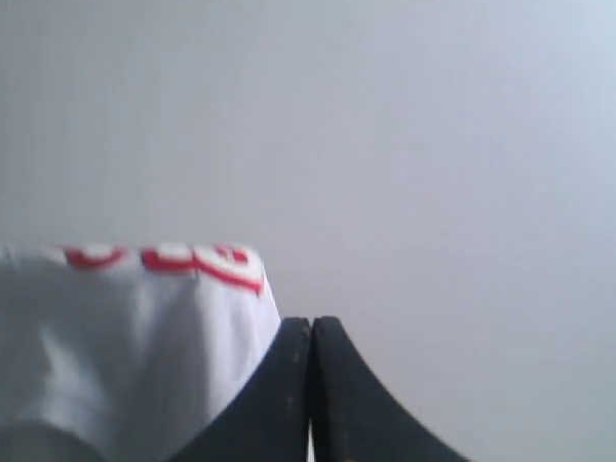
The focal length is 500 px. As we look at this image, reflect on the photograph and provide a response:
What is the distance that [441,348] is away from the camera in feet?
2.225

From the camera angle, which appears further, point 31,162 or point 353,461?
point 31,162

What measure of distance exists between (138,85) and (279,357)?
0.629 meters

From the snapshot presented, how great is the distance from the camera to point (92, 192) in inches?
25.63

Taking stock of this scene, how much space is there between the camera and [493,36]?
2.207 ft

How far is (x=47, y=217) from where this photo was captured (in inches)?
25.65

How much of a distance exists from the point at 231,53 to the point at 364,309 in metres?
0.381

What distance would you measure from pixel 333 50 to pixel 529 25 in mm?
263

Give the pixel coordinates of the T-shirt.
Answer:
[114,345]

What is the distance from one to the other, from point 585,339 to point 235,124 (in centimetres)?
54.0

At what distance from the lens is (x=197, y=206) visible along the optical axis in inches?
25.93

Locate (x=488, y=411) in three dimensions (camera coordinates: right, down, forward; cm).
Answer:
(23.5, 23.5, 67.6)

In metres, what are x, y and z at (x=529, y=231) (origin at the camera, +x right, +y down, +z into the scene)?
(0.296, 0.000, 0.682)

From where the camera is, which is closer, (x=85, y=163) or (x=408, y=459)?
(x=408, y=459)

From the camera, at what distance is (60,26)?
0.638 meters

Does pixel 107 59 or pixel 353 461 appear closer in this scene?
pixel 353 461

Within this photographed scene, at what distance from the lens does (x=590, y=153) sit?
67.9cm

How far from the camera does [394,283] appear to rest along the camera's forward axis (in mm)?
680
